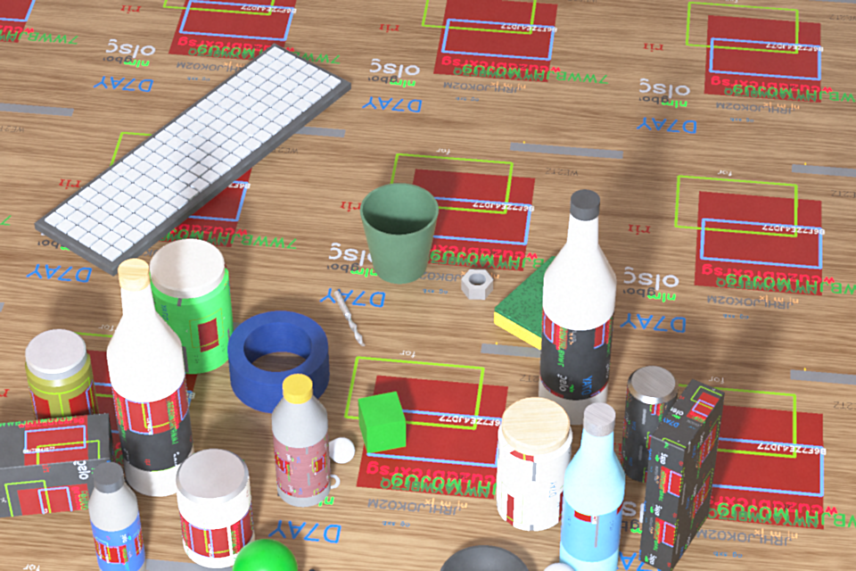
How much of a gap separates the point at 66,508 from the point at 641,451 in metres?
0.610

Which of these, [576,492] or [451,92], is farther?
[451,92]

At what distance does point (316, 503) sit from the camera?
235.6cm

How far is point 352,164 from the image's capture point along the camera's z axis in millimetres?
2739

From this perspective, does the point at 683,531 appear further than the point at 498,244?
No

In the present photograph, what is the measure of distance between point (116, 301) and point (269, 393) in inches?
10.18

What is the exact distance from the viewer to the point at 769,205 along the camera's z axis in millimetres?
2684

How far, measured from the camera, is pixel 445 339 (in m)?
2.527

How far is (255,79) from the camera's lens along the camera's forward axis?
282.8 cm

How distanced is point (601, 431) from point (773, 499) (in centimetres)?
31.6

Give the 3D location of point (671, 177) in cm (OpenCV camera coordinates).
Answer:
(29.9, -13.3, 272.0)

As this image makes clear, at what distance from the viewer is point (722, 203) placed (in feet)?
8.813

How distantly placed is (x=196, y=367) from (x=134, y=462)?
0.177 meters

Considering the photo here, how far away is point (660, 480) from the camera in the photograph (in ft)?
7.216

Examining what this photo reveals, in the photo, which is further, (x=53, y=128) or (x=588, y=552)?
(x=53, y=128)

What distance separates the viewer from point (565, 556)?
89.20 inches

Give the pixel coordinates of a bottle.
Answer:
(115, 521)

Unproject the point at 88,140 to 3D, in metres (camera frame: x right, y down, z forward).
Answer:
(-0.423, -0.181, 2.772)
